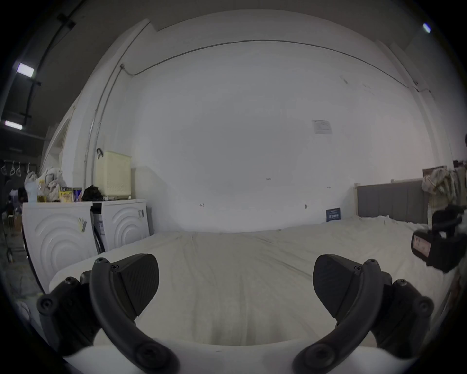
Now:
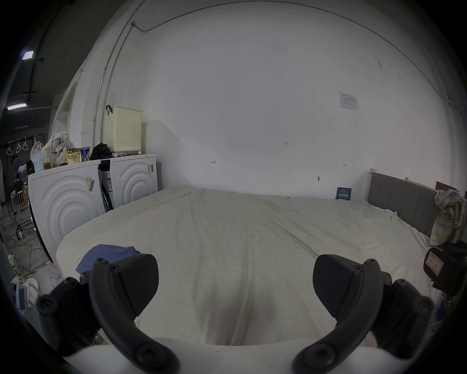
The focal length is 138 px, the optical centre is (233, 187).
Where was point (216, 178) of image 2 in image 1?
[206, 221]
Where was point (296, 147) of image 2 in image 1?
[279, 181]
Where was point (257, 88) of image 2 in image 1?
[236, 130]
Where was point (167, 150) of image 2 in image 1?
[156, 195]
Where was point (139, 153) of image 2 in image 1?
[129, 197]
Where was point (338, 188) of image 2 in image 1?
[327, 211]
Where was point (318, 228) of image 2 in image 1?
[312, 252]
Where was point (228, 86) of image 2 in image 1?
[210, 130]
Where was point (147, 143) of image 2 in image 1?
[136, 188]
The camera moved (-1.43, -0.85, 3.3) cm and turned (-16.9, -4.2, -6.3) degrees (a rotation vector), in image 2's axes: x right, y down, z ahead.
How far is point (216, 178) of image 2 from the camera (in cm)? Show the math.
Match in image 1: (206, 221)
Lens distortion: small
With the camera's turn undone = (206, 221) rotated by (16.9, 4.2, 6.3) degrees = (216, 177)
Shift in y = 177 - 178 = -1 px, too small to triangulate
Depth by eye ~ 129.6 cm
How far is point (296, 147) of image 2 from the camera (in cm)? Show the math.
Match in image 1: (279, 181)
Lens distortion: too large to triangulate
Depth by eye ~ 109.0 cm
